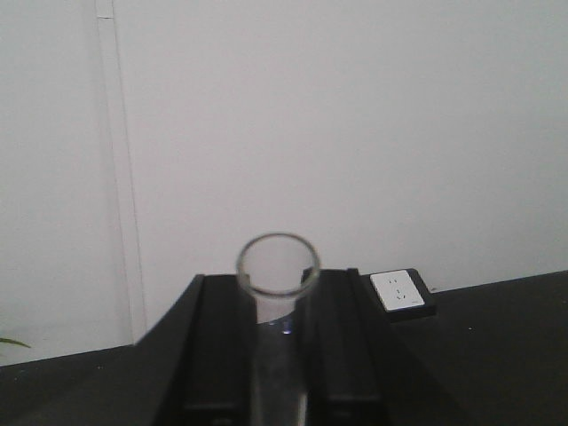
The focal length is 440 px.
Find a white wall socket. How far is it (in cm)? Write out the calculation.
Position in the image: (395, 287)
Opposite edges: (388, 271), (406, 308)
Size in pixels = √((406 - 388)² + (308 - 271)²) = 41 px
Physical size ≈ 8.4 cm
Depth = focal length · physical size / size in pixels = 440 · 8.4 / 41 = 90.1 cm
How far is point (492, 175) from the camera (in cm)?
96.8
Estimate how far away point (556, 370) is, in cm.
70.4
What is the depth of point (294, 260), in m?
0.106
